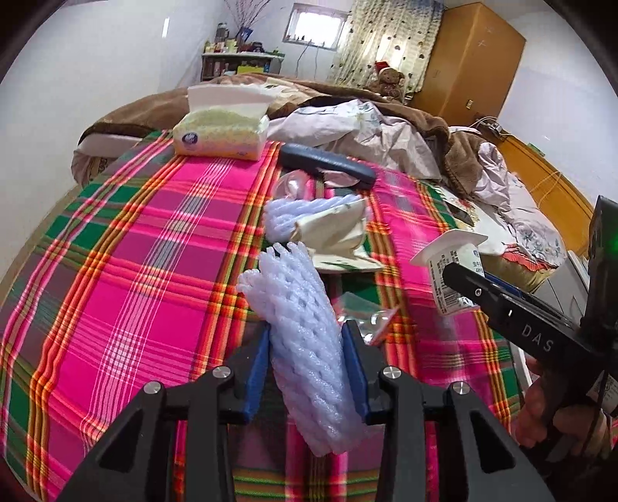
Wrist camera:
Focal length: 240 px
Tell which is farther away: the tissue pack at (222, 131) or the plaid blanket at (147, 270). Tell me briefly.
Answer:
The tissue pack.
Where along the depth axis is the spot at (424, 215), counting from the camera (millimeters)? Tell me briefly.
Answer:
The camera is 326 millimeters from the spot at (424, 215).
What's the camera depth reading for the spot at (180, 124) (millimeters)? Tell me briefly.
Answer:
The spot at (180, 124) sits about 262 millimeters away.
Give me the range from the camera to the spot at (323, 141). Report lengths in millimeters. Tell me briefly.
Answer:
Roughly 529 millimeters.
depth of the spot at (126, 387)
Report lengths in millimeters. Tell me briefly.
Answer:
It's about 109 millimeters away.
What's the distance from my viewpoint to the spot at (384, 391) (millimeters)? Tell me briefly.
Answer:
Somewhere near 71 millimeters.
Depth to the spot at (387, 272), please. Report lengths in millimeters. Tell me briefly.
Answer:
It's about 230 millimeters away.
